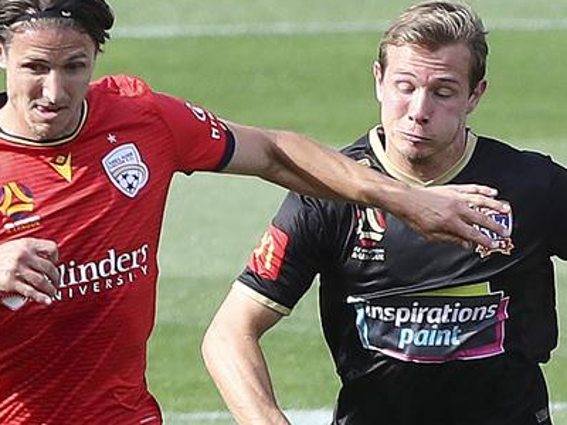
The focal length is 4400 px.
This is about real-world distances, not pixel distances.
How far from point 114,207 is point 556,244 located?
2281 mm

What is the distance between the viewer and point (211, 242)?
29638 mm

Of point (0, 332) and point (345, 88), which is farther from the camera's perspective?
point (345, 88)

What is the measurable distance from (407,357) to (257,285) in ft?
1.89

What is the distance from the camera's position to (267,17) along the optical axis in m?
45.5

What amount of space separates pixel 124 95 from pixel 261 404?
1.14m

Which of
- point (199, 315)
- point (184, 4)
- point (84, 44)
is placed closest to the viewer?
point (84, 44)

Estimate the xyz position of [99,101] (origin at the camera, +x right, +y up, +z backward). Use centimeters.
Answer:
(-58, 35, -1384)

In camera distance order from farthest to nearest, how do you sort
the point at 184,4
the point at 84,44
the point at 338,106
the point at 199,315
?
the point at 184,4, the point at 338,106, the point at 199,315, the point at 84,44

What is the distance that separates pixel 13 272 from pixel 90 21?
1.94 m

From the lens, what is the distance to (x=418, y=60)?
1496cm

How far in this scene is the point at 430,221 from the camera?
44.1 feet

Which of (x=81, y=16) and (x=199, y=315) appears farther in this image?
(x=199, y=315)

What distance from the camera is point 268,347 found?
80.5ft

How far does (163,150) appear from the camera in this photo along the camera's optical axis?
14.0 meters

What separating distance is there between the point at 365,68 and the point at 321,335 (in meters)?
16.3

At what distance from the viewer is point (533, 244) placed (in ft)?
49.6

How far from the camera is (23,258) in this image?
11551mm

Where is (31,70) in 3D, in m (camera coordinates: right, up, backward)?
(-0.75, 0.42, -13.11)

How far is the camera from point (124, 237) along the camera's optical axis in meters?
13.5

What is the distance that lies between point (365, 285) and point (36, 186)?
81.6 inches

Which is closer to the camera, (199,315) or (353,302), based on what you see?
(353,302)

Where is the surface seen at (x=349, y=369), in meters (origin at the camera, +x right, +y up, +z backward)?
(0.23, -0.54, -15.24)
